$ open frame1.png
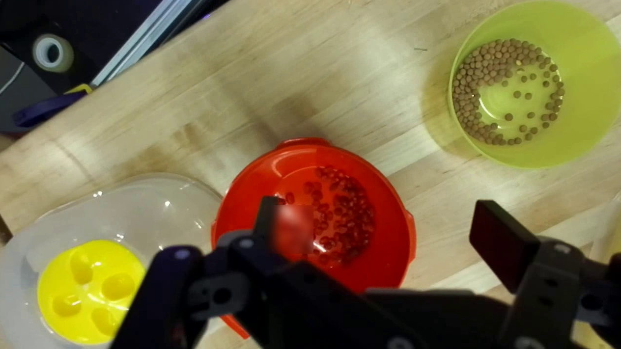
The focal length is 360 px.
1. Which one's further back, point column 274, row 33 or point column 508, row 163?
Point column 274, row 33 is further.
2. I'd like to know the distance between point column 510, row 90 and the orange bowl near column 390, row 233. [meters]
It's about 0.154 meters.
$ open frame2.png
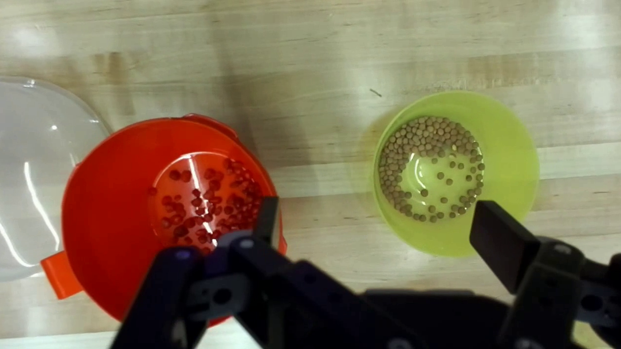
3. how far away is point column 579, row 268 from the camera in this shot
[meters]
Close to 0.106 meters.
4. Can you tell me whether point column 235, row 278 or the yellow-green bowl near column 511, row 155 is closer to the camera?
Point column 235, row 278 is closer.
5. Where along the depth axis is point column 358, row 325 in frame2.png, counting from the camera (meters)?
Close to 0.074 meters.
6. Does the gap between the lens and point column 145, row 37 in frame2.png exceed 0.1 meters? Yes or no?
Yes
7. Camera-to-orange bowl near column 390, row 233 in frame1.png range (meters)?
Somewhere near 0.285 meters.
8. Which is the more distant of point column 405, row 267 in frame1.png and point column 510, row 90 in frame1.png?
It's point column 510, row 90 in frame1.png.
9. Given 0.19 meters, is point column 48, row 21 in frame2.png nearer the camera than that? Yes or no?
No
